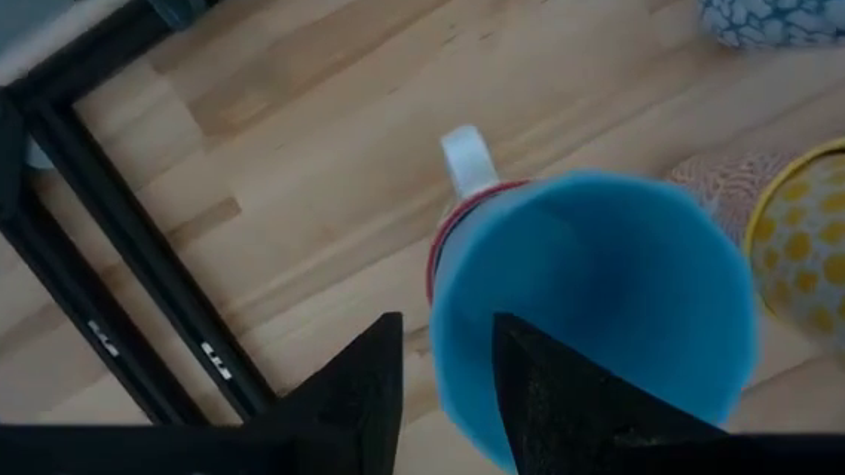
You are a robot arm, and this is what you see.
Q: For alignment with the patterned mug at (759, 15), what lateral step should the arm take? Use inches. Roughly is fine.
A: right 6
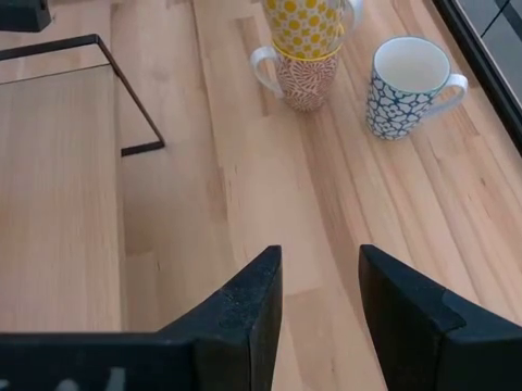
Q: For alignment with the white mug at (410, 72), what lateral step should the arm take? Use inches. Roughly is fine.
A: right 5
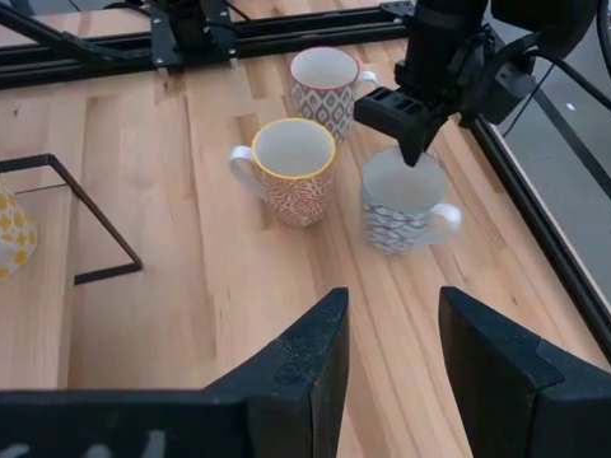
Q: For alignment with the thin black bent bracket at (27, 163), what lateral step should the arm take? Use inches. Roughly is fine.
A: left 10
